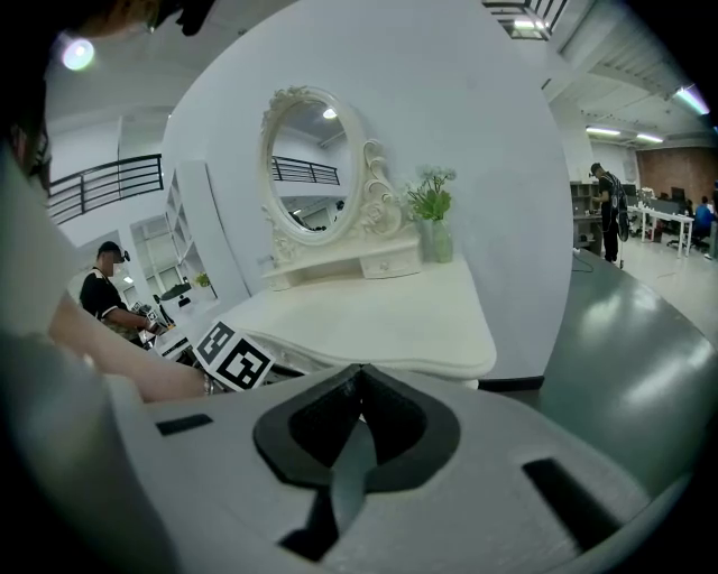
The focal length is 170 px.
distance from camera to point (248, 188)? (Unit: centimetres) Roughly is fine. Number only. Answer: 80
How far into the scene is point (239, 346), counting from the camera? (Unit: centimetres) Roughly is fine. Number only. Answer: 17
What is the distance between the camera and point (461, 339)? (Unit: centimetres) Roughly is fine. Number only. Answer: 19
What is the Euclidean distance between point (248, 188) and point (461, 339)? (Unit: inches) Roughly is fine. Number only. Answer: 46
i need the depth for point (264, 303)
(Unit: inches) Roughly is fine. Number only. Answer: 25
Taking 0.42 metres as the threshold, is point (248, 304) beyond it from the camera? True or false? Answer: True
